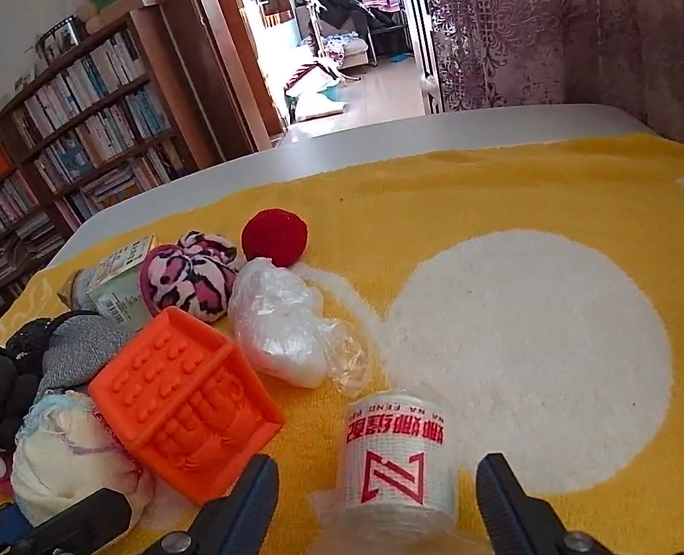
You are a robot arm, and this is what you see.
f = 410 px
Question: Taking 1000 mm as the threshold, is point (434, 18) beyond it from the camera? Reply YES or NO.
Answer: NO

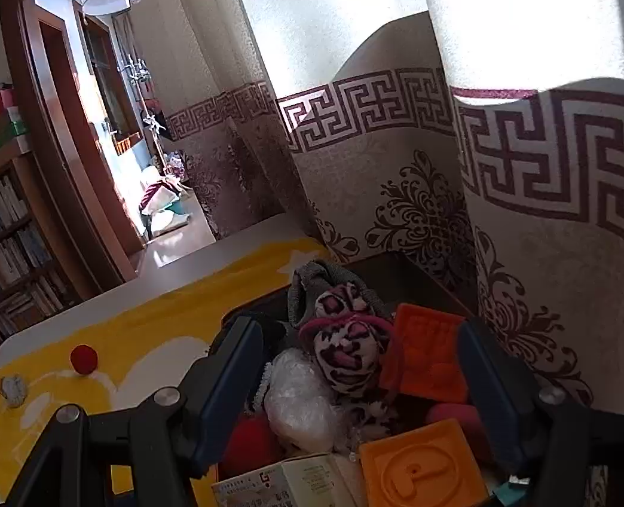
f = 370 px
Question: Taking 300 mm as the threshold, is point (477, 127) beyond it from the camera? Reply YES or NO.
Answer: NO

